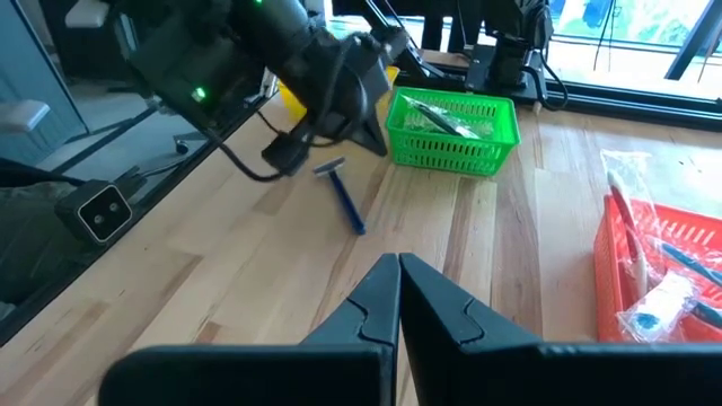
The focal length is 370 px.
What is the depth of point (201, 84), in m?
0.28
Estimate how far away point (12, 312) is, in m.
0.30
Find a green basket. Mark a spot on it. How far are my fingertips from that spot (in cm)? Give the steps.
Where the fingertips would meet: at (403, 265), depth ≈ 10.9 cm
Green basket: at (442, 151), depth ≈ 43.4 cm
Ahead = object depth - fingertip depth = 43.4 - 10.9 = 32.5 cm
Right of the fingertips ≈ 7.9 cm
Down from the fingertips ≈ -8.0 cm
Total distance = √(ahead² + right² + down²) = √(32.5² + 7.9² + (-8.0)²) = 34.4 cm
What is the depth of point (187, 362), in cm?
3.4
